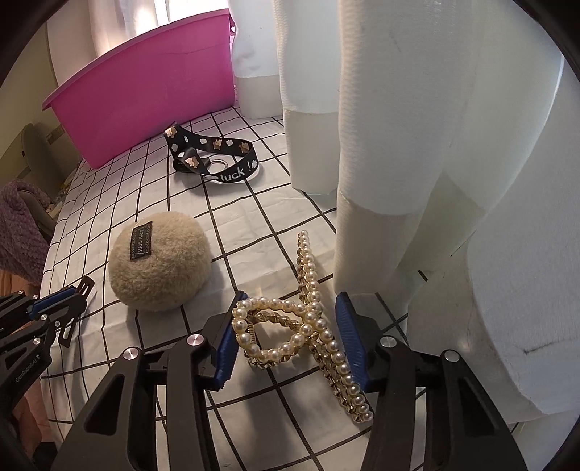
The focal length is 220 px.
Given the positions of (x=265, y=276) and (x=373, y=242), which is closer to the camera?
(x=373, y=242)

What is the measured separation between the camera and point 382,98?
0.165 ft

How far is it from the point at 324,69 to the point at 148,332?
205 millimetres

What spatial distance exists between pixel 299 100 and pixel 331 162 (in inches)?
2.10

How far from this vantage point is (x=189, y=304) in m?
0.132

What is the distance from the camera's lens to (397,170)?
0.064 meters

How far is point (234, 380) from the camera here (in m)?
0.105

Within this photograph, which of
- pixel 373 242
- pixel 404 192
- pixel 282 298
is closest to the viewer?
pixel 404 192

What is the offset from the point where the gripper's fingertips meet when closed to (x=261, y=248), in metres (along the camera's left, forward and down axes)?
(0.022, 0.025, -0.035)

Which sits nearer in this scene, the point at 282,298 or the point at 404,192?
the point at 404,192

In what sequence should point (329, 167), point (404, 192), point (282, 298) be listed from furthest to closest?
point (329, 167) > point (282, 298) > point (404, 192)

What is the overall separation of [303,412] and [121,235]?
0.504ft

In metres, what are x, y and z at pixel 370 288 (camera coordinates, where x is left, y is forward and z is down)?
(-0.046, 0.123, 0.025)

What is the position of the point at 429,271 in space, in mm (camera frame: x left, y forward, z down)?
(-95, 133, 17)

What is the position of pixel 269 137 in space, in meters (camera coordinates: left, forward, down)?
(0.026, 0.248, -0.132)

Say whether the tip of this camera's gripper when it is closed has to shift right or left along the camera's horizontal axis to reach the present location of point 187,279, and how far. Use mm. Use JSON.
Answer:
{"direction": "left", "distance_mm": 61}

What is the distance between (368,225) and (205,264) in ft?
0.312

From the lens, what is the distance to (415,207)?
0.246 ft

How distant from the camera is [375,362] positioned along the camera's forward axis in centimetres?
6.8

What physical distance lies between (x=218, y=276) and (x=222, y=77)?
1.078 feet

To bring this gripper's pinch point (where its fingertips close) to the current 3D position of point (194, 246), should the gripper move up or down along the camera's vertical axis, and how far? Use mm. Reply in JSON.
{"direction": "up", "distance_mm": 36}

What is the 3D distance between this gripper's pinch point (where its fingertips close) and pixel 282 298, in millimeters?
9

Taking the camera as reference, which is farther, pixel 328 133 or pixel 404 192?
pixel 328 133

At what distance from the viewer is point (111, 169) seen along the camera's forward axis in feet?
0.845

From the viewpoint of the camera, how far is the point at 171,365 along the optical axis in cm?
6.1

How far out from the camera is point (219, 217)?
0.173 m

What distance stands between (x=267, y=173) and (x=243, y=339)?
0.531ft
